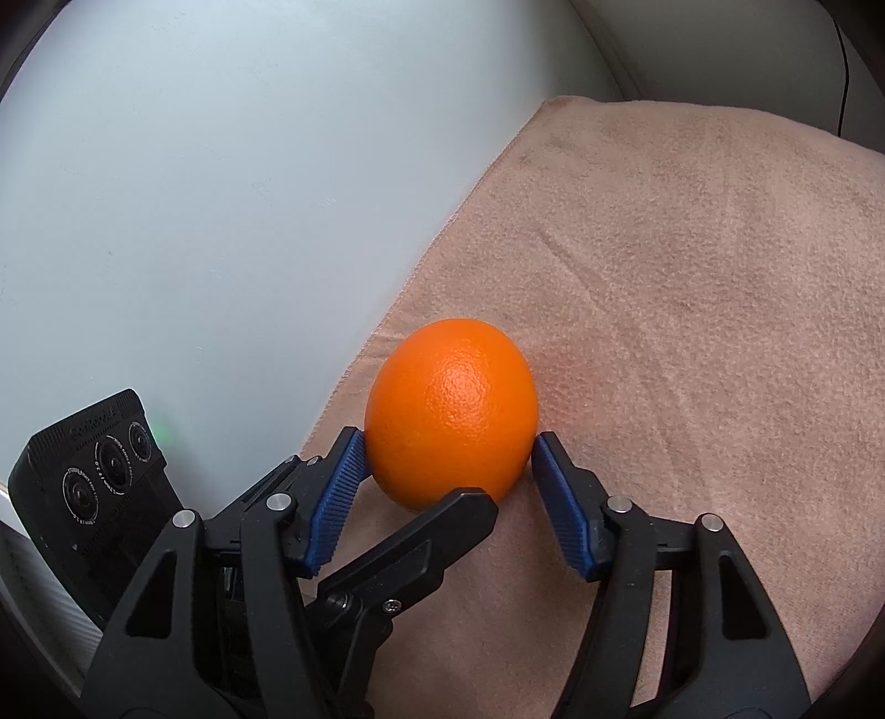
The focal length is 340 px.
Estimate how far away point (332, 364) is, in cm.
20.6
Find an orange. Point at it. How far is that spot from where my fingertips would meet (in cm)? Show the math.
Where the fingertips would meet: pixel (448, 443), depth ≈ 12.9 cm
Orange: pixel (453, 400), depth ≈ 10.2 cm
Ahead = object depth - fingertip depth = 10.2 - 12.9 = -2.7 cm
Right of the fingertips ≈ 0.1 cm
Down from the fingertips ≈ -2.1 cm
Total distance = √(ahead² + right² + down²) = √((-2.7)² + 0.1² + (-2.1)²) = 3.4 cm
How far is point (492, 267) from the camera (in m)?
0.184
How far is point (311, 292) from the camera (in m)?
0.182
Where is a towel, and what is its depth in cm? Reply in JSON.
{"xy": [680, 268], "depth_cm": 11.4}
